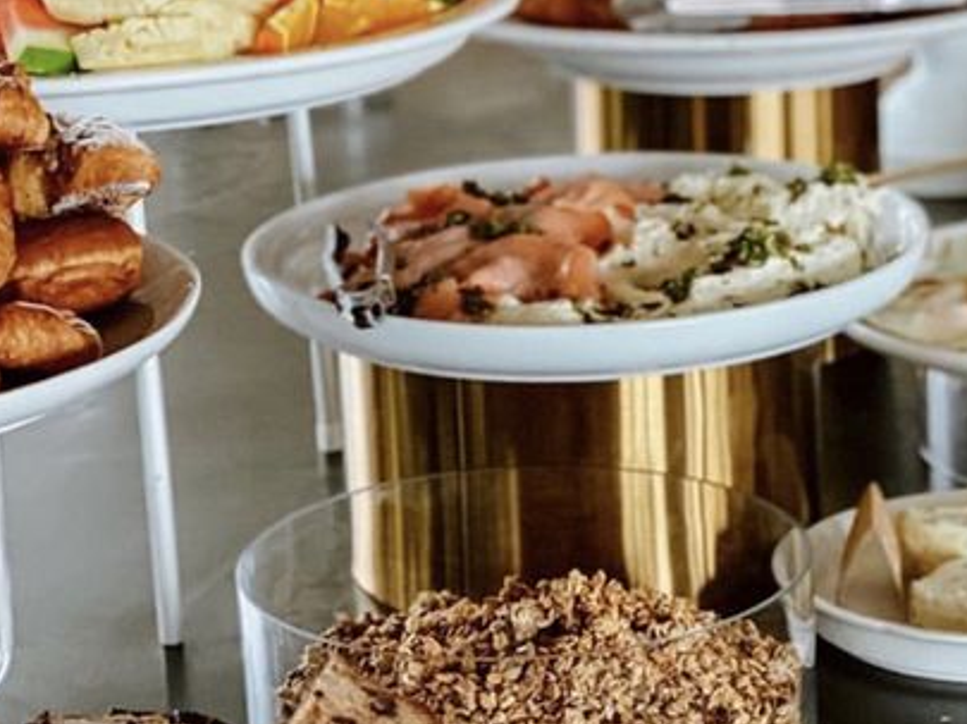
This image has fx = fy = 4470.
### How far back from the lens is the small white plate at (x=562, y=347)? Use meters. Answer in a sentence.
The small white plate at (x=562, y=347) is at a depth of 1.922 meters.

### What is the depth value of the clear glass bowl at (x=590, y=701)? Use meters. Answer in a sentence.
From where the picture was taken, the clear glass bowl at (x=590, y=701) is about 1.750 meters away.

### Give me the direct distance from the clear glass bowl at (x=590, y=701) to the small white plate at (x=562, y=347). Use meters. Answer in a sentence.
Taking depth into account, the clear glass bowl at (x=590, y=701) and the small white plate at (x=562, y=347) are 0.219 meters apart.

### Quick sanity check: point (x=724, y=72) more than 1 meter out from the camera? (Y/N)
Y

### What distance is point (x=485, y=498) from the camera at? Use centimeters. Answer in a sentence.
From where the picture was taken, point (x=485, y=498) is about 191.2 centimeters away.

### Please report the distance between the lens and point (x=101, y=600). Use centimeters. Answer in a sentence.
Point (x=101, y=600) lies at roughly 202.3 centimeters from the camera.

